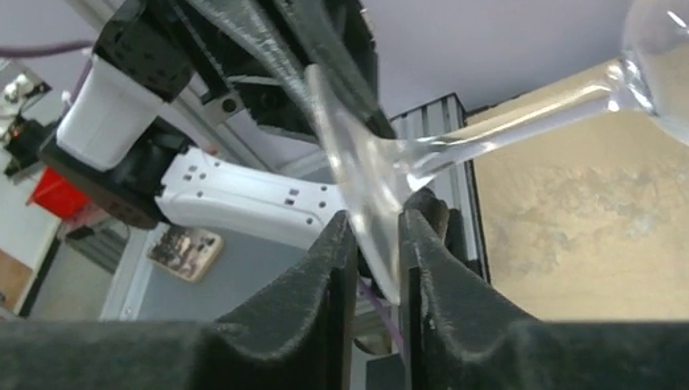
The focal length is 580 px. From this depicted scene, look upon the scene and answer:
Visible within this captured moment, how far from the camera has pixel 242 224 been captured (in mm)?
525

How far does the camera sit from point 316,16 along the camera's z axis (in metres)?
0.177

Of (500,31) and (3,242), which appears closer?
(500,31)

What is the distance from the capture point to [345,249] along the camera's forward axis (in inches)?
4.48

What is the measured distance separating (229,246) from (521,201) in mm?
422

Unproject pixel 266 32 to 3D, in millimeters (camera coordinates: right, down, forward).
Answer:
(-24, -50, 177)

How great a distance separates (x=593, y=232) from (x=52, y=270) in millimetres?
2899

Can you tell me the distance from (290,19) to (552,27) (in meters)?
0.568

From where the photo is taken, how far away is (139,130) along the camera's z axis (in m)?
0.453

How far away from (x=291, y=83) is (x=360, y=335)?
0.452 metres

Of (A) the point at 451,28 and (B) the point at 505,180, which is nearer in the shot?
(B) the point at 505,180

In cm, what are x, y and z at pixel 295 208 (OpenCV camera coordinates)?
(-4.1, 1.1, 49.6)

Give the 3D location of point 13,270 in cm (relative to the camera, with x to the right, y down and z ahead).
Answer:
(-153.1, 34.5, 277.9)

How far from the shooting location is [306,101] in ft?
0.564

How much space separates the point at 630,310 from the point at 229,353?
504 mm

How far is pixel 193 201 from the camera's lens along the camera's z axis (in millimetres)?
522

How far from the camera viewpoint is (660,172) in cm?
52.9

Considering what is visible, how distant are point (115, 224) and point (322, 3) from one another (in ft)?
3.752

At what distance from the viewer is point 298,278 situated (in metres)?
0.099

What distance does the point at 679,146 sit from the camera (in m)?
0.536

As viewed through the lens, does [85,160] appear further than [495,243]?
No

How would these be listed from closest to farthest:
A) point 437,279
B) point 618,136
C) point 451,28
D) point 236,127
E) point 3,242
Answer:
point 437,279
point 618,136
point 451,28
point 236,127
point 3,242

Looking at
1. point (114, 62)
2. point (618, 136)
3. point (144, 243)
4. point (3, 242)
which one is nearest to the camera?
point (114, 62)
